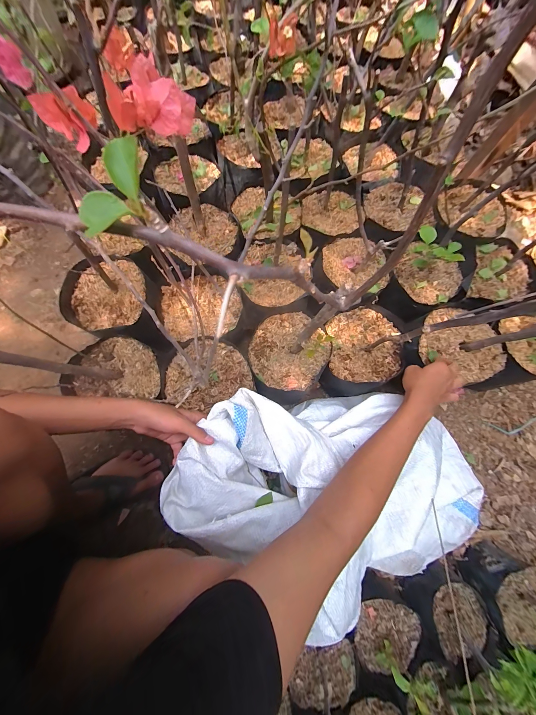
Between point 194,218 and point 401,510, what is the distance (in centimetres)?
62.2

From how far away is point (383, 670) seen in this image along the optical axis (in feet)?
1.373

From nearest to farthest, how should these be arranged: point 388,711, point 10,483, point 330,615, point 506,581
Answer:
point 10,483 < point 330,615 < point 388,711 < point 506,581

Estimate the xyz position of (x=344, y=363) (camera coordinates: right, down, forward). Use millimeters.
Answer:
(146, 10, 489)

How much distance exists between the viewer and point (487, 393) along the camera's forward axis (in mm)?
671

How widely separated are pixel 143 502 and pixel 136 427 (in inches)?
11.84

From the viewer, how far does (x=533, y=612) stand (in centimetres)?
48.5

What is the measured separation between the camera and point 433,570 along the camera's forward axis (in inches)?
19.22

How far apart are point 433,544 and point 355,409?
0.889 ft

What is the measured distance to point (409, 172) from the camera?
519 mm

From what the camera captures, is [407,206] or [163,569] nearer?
[163,569]

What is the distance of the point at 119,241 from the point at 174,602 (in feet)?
1.939

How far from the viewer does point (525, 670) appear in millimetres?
317

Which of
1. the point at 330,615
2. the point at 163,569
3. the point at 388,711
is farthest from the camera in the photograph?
the point at 388,711

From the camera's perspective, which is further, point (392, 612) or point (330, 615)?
point (392, 612)

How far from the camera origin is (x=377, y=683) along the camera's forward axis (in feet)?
1.378

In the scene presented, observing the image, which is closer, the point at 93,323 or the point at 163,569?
the point at 163,569

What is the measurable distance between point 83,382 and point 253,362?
0.306m

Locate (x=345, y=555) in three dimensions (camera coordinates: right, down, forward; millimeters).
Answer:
(78, 199, 259)

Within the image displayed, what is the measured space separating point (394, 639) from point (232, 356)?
55.7 centimetres

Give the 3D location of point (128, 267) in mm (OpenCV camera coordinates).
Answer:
(-254, -165, 470)

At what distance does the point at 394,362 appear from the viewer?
501 mm

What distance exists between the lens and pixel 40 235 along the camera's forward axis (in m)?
0.682
